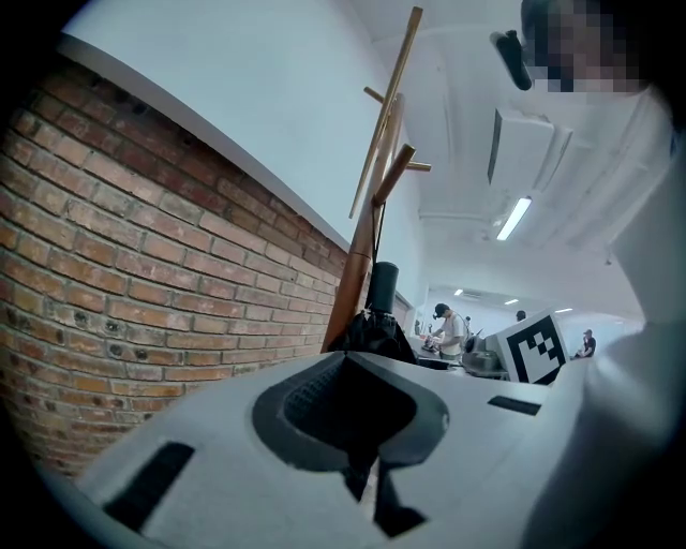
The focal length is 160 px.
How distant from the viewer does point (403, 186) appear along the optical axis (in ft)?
4.98

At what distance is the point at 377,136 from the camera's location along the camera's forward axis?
21.4cm

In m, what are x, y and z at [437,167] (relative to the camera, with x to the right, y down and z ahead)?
(1.308, -1.486, 1.827)

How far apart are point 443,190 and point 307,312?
2.72 metres

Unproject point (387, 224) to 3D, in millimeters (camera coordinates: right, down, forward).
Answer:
(343, -391, 1218)

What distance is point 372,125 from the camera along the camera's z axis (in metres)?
0.81

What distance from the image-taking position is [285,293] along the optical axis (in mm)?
653

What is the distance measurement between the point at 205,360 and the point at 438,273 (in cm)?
485.6

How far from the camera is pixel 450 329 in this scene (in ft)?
6.58

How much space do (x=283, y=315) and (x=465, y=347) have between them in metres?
0.65

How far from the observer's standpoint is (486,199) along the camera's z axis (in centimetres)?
194.3

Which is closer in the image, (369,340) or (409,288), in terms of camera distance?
(369,340)

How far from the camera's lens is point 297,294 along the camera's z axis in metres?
0.71

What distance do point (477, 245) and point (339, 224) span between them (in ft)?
12.23

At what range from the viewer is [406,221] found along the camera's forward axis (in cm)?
178.2

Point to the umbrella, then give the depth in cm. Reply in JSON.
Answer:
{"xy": [377, 322], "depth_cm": 16.4}

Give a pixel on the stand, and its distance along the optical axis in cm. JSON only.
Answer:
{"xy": [369, 213], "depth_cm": 21.9}

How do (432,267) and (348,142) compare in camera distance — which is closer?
(348,142)

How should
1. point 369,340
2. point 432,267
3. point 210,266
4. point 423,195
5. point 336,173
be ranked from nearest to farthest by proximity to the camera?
point 369,340
point 210,266
point 336,173
point 423,195
point 432,267
